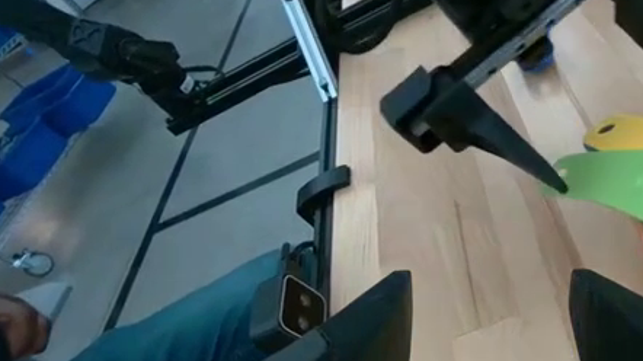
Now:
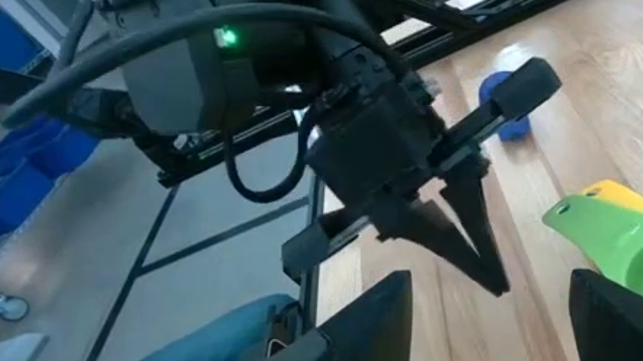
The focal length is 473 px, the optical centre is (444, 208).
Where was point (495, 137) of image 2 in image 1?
[515, 71]
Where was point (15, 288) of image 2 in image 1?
[38, 245]
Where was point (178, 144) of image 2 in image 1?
[185, 89]
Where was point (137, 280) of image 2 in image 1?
[155, 236]
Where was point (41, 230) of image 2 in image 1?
[59, 190]
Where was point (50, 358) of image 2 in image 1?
[76, 310]
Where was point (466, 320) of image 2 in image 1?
[488, 255]
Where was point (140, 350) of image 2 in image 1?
[161, 302]
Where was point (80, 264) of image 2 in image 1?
[99, 220]
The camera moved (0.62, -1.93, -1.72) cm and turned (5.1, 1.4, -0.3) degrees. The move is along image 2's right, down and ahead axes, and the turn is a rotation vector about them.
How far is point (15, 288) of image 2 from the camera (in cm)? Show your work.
Match in image 1: (38, 245)
Lens distortion: small
Corrected for the turn = (38, 245) rotated by (-5.1, -1.4, 0.3) degrees = (13, 287)
Parallax in x = 13 - 15 = -2 px, too small to triangulate
Estimated depth: about 285.7 cm
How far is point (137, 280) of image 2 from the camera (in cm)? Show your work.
Match in image 1: (155, 236)
Lens distortion: small
Corrected for the turn = (155, 236) rotated by (-5.1, -1.4, 0.3) degrees = (136, 278)
Parallax in y = 278 - 280 = -2 px, too small to triangulate
Estimated depth: about 236.0 cm
